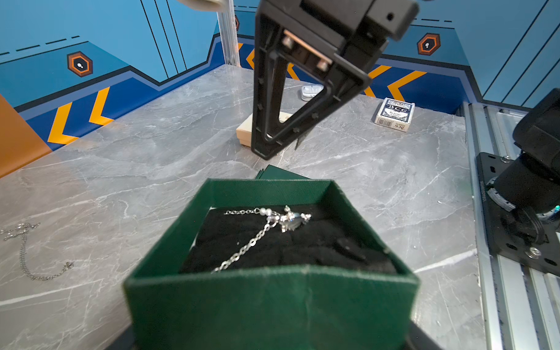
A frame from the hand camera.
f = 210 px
Give the depth of point <257, 54> relative to the camera.
(A) 0.30 metres
(B) 0.18 metres
(C) 0.07 metres
(D) 0.11 metres
(D) 0.11 metres
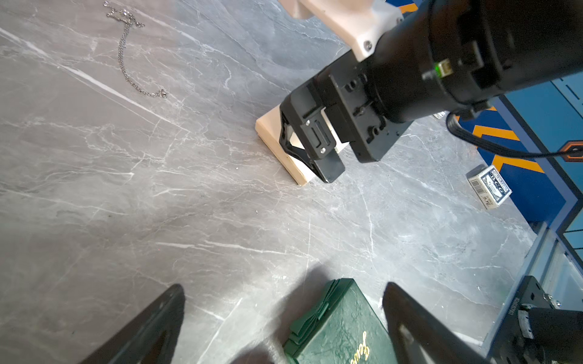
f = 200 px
Give the depth of point <84, 55> relative to the camera.
(A) 0.22 metres
(B) 0.32 metres
(A) 0.22 metres
